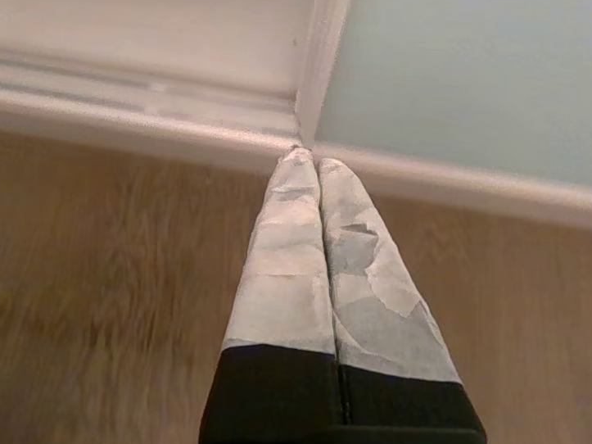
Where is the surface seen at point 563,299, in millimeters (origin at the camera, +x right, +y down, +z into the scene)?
(394, 114, 804)

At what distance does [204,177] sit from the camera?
79.6cm

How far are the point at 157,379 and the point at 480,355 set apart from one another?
441 millimetres

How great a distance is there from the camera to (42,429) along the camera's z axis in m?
0.64

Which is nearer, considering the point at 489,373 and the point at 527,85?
the point at 527,85

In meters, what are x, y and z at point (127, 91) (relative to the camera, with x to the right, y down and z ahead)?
(-0.253, -0.195, 0.762)

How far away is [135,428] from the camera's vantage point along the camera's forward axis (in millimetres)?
654

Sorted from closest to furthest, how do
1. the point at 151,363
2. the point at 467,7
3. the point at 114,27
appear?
the point at 467,7 < the point at 151,363 < the point at 114,27

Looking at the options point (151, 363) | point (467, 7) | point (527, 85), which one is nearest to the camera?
point (467, 7)

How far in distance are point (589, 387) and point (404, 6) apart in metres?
0.59

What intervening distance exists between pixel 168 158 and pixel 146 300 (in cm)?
22.2

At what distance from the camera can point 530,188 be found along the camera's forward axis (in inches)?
30.78

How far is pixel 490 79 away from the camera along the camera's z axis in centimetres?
58.8

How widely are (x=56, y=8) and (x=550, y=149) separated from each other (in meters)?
0.75

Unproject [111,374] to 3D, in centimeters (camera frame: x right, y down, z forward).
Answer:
(-23.9, 19.7, 67.2)

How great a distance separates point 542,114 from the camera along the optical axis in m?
0.64

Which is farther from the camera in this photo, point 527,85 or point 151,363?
point 151,363

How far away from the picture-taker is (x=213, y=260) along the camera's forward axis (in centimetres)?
74.9

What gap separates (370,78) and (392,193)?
261 millimetres

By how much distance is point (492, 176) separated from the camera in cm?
76.9

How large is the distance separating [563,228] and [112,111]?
71.9 cm

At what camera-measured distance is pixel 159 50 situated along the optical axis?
0.79 meters

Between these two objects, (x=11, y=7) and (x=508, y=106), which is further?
(x=11, y=7)
